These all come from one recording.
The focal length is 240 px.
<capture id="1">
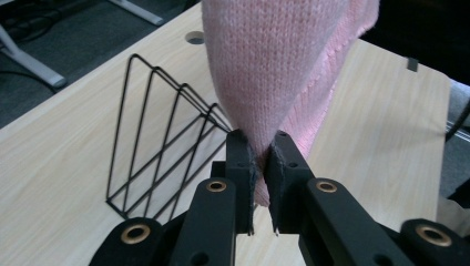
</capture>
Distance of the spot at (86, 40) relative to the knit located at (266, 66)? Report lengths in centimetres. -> 182.7 centimetres
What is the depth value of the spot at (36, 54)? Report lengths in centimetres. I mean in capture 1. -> 141.6 centimetres
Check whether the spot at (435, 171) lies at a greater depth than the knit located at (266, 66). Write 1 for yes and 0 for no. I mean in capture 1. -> 1
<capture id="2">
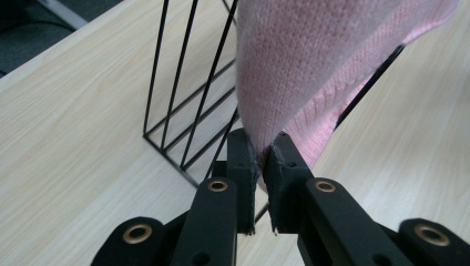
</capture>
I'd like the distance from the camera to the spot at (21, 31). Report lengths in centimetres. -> 133.8 centimetres
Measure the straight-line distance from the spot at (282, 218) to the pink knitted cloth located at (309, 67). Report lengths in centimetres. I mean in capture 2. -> 5.1 centimetres
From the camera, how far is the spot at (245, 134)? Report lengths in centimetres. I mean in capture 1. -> 10.2 centimetres
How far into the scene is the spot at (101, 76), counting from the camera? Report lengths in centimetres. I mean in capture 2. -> 32.6 centimetres
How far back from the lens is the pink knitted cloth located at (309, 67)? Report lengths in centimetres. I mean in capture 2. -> 7.4 centimetres
